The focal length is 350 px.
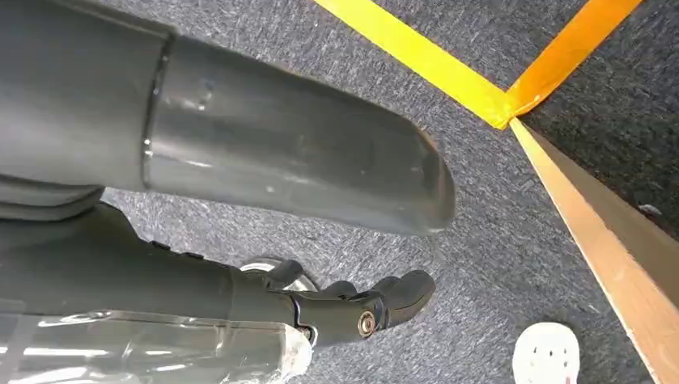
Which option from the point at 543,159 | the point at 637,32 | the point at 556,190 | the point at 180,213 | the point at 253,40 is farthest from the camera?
the point at 180,213

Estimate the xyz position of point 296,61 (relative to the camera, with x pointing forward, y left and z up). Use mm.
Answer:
(773, 94, 289)

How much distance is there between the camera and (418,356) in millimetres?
907

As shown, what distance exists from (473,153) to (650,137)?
288 millimetres

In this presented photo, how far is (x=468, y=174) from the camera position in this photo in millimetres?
720

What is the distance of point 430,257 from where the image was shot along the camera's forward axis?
80.9 centimetres

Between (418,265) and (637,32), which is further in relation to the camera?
(418,265)

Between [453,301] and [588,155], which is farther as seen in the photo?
[453,301]

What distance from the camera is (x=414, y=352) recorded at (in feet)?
2.98

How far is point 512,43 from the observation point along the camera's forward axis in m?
0.62

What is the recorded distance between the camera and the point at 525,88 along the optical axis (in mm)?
636

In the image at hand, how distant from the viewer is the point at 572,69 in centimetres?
60.2

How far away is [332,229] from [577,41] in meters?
0.62

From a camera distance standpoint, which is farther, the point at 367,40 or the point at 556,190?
the point at 367,40

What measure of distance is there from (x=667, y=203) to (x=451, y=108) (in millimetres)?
417

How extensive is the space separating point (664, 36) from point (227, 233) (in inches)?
40.00

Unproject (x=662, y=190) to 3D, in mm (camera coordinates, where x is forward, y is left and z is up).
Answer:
(617, -577, 3)

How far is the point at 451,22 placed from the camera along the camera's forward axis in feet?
2.11

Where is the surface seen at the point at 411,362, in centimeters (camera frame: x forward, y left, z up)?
(92.2, -19.1, -45.4)

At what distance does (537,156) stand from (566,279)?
517mm

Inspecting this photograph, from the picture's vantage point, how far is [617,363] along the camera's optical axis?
737mm

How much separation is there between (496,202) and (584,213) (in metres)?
0.56

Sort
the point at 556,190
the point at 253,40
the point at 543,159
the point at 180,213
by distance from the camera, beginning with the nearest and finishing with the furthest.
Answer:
the point at 556,190, the point at 543,159, the point at 253,40, the point at 180,213
